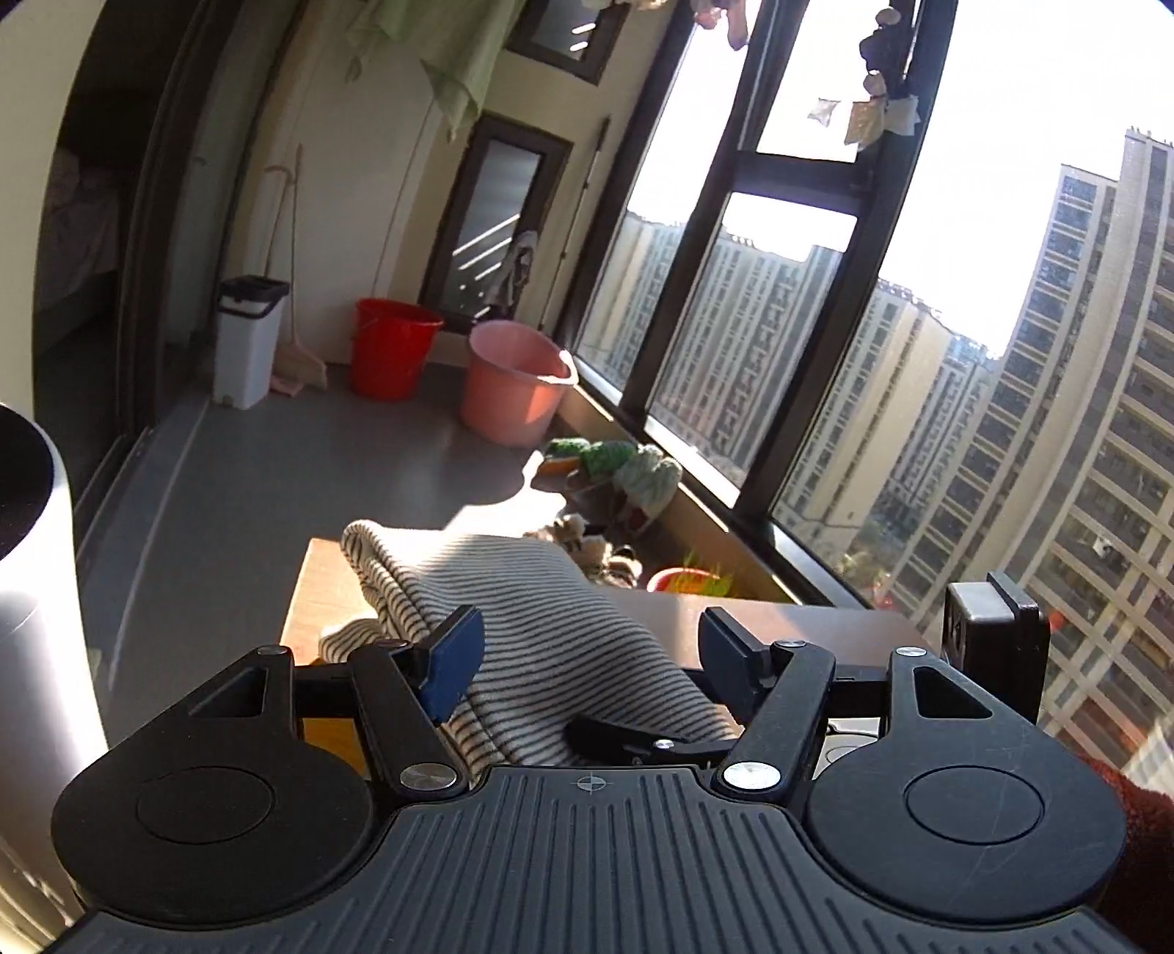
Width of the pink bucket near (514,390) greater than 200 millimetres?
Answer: yep
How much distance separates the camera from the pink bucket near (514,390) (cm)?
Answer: 183.8 centimetres
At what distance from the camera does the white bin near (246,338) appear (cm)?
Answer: 136.2 centimetres
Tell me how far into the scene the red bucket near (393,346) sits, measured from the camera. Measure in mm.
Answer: 1817 millimetres
